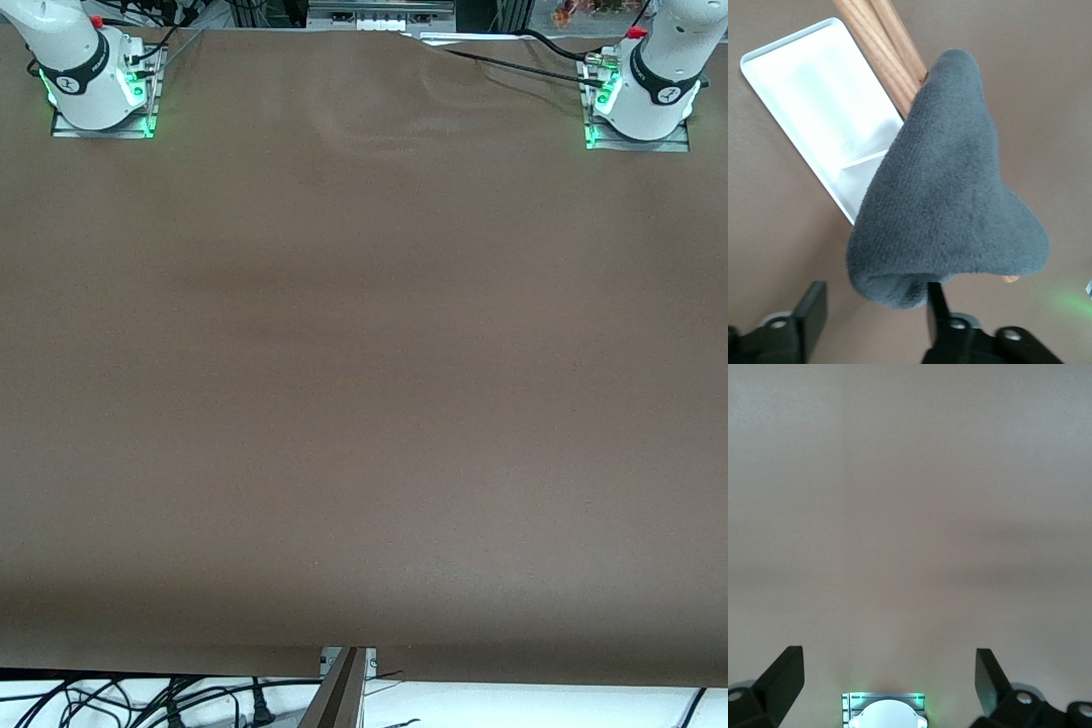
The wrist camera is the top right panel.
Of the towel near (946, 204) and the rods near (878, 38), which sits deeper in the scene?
the rods
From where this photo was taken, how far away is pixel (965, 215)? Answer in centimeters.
about 14.9 cm
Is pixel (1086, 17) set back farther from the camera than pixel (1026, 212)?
yes
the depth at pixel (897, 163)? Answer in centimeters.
about 14.4 cm
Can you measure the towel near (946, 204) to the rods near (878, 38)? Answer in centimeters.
about 12.4 cm
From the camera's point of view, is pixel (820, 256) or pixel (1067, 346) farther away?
pixel (1067, 346)
